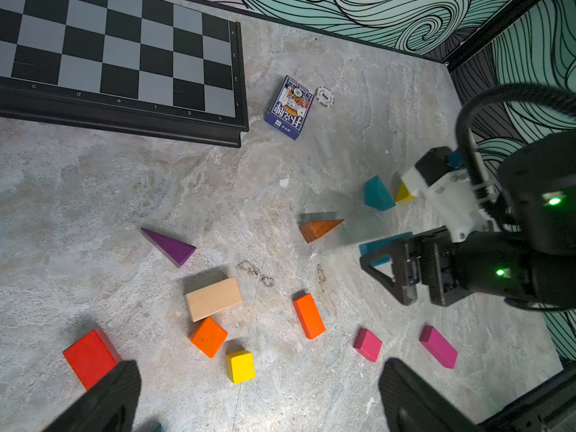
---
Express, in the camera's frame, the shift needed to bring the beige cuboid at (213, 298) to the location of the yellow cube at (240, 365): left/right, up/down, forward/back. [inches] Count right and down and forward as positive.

+1.2, +2.7, -0.2

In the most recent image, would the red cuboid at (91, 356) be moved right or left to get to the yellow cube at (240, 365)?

right

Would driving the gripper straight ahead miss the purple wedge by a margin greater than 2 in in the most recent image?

Yes

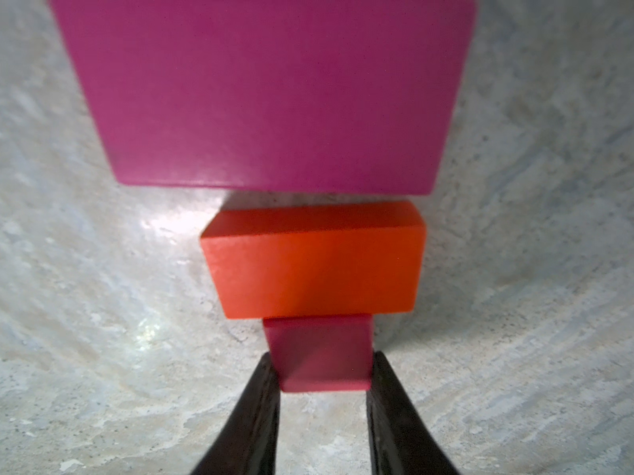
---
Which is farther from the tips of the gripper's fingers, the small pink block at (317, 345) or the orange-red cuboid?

orange-red cuboid

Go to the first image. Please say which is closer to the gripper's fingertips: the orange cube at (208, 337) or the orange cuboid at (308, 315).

orange cube

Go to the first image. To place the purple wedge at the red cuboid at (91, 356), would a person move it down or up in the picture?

down

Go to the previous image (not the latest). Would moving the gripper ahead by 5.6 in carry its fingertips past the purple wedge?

No

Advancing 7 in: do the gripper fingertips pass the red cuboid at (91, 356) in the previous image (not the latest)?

Yes

